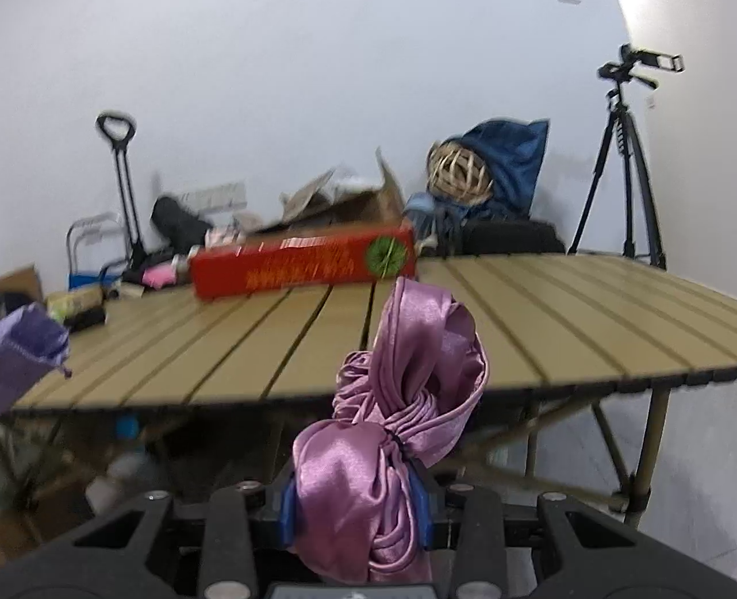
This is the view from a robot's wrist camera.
estimated depth of the spot at (x=640, y=55): 90 centimeters
range to the spot at (x=372, y=69): 125 centimeters
the spot at (x=89, y=95) distance to camera: 127 centimeters
closest to lens, the spot at (x=238, y=399) or the spot at (x=234, y=138): the spot at (x=238, y=399)
